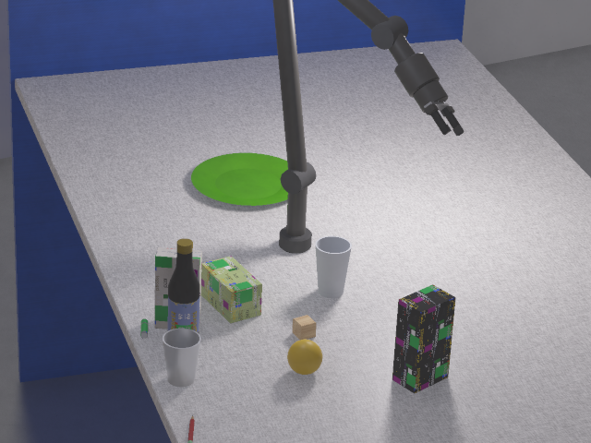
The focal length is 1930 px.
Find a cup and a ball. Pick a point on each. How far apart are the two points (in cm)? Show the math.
Cup: pixel (331, 265), depth ≈ 384.8 cm
Ball: pixel (305, 356), depth ≈ 360.2 cm
Offset in the image plane ≈ 17.4 cm
Depth offset = 384.8 - 360.2 = 24.6 cm
Straight-line distance = √(offset in the image plane² + depth offset²) = √(17.4² + 24.6²) = 30.1 cm
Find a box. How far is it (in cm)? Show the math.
Pixel: (231, 289)
Edge pixels: (204, 263), (258, 315)
Span in pixels = √((258 - 204)² + (315 - 263)²) = 75 px
Physical span ≈ 15.1 cm
Depth = focal length · physical span / span in pixels = 1930 · 15.1 / 75 = 388.6 cm
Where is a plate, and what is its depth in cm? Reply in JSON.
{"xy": [242, 179], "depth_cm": 432.7}
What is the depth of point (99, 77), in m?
4.785
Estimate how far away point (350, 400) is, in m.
3.574
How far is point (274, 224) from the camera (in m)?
4.157
